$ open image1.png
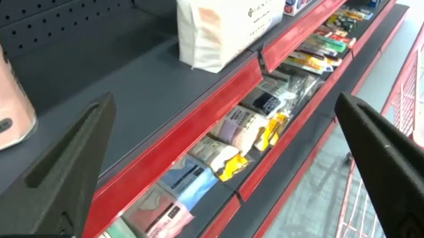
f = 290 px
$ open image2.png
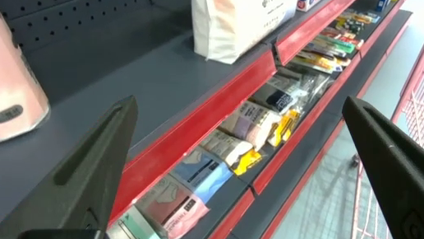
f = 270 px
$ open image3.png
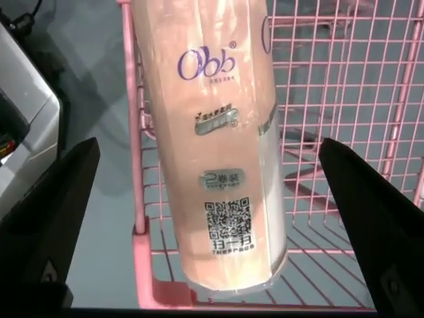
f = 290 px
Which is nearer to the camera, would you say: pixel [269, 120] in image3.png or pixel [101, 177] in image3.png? Pixel [269, 120] in image3.png.
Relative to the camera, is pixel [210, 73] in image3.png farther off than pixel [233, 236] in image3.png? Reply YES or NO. NO.
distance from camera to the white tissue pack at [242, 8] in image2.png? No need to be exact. 0.34 meters.
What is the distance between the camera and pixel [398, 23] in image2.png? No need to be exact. 2.12 meters.
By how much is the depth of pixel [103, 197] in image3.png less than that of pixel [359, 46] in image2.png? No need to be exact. 0.30 meters.
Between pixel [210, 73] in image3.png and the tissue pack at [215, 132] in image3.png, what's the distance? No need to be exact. 0.03 meters.
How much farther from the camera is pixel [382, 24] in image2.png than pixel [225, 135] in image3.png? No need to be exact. 1.22 meters.
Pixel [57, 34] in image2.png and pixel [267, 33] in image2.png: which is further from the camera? Pixel [57, 34] in image2.png.
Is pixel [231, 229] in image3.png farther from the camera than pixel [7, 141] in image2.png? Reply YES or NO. NO.
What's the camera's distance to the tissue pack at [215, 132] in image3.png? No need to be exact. 0.16 meters.
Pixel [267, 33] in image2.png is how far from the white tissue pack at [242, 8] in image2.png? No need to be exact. 0.09 meters.
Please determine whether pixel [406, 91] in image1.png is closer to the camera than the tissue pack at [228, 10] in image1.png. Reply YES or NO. NO.
